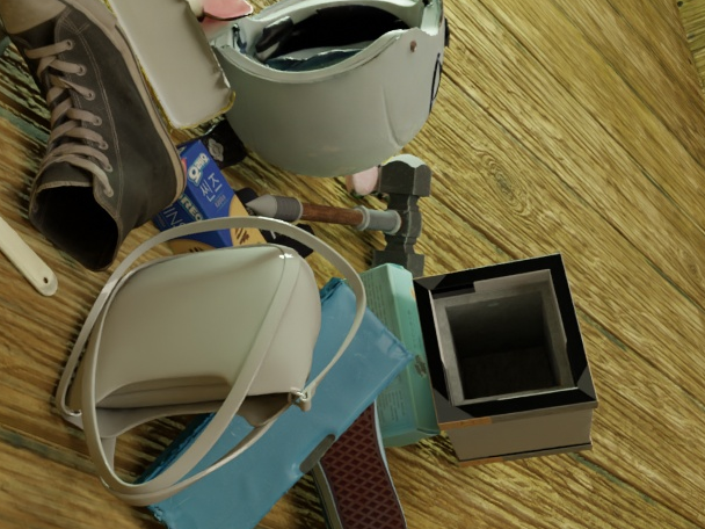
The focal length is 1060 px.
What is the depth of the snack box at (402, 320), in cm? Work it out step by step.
Edges: (381, 264), (412, 444)
Physical size ≈ 18.5 cm
Apparent size = √((412 - 381)² + (444 - 264)²) = 183 px
Depth = focal length · physical size / apparent size = 1060 · 18.5 / 183 = 107.2 cm
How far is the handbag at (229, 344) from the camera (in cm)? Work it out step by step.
Edges: (89, 453), (353, 266)
Physical size ≈ 22.8 cm
Apparent size = √((353 - 89)² + (453 - 266)²) = 324 px
Depth = focal length · physical size / apparent size = 1060 · 22.8 / 324 = 74.6 cm
